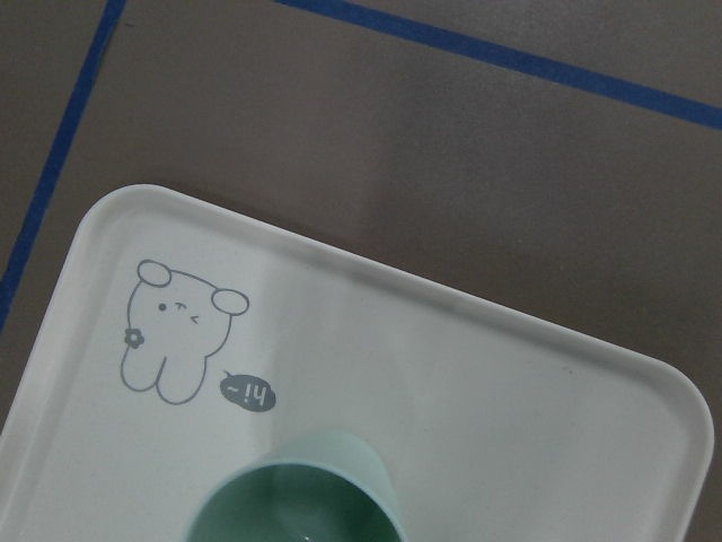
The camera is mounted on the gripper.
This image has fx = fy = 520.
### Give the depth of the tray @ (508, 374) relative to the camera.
24.3 cm

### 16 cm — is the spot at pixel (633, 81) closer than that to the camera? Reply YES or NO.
NO

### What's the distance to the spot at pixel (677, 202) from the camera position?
24.6 cm

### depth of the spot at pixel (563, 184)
25.0 cm

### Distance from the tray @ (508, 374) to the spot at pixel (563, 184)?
9.4 cm

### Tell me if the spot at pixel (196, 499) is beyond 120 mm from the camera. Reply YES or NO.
YES

